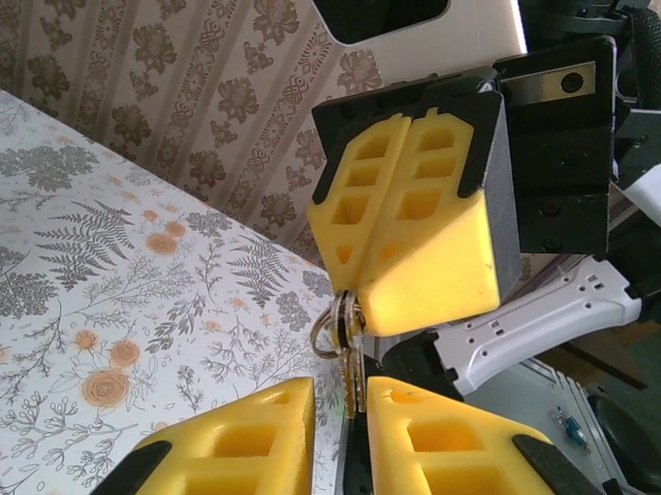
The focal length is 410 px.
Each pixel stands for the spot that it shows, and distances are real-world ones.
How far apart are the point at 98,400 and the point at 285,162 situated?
43.8 centimetres

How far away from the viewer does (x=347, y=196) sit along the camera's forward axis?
10.8 centimetres

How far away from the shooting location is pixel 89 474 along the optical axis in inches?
12.83

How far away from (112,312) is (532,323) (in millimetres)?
430

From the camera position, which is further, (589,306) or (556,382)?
(556,382)

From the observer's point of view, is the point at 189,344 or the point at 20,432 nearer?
the point at 20,432

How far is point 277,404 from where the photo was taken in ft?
0.248

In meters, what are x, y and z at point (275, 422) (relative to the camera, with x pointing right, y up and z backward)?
(-0.009, -0.030, -0.070)

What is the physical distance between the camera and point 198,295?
0.515m

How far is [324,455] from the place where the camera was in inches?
17.87

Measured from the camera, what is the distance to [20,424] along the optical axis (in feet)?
1.063

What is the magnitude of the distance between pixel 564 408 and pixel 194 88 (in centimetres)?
90.5

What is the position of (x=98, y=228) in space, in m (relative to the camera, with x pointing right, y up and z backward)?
(-0.285, 0.024, -0.499)

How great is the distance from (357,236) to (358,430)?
1.435 feet

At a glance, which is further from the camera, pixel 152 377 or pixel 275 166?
pixel 275 166

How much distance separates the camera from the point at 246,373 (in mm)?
474

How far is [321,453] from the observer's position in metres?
0.453
